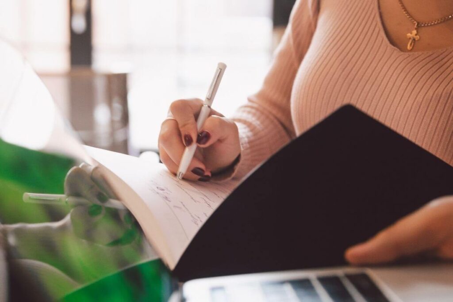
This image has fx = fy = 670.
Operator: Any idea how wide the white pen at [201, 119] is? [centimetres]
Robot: 0.8 cm.
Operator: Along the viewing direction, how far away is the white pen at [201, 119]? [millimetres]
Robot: 728 mm.
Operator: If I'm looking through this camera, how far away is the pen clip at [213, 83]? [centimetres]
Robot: 73.2 cm.
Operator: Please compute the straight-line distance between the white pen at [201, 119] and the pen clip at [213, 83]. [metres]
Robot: 0.041 m.
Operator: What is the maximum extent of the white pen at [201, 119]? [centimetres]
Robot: 13.3 cm.
